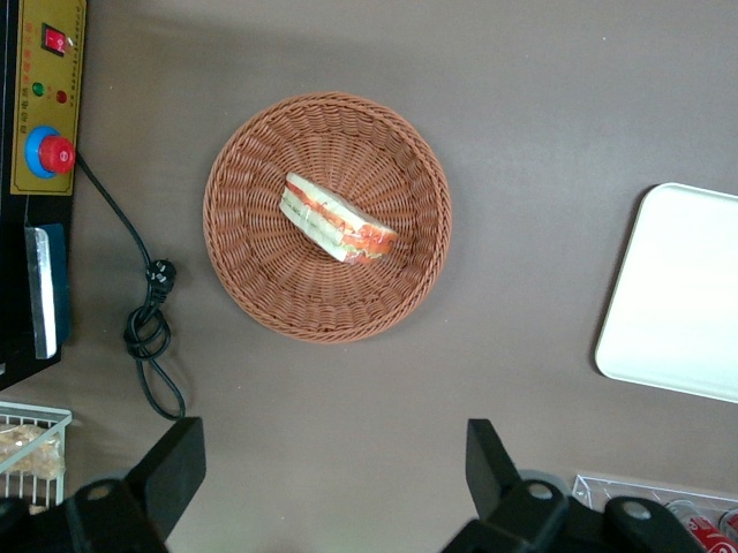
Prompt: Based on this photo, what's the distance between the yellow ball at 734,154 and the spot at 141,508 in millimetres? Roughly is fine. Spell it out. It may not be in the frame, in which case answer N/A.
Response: N/A

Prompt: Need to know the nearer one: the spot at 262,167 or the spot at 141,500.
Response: the spot at 141,500

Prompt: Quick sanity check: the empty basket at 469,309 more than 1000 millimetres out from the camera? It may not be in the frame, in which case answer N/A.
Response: N/A

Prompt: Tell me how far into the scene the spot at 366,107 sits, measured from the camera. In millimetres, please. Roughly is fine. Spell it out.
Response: five hundred four millimetres

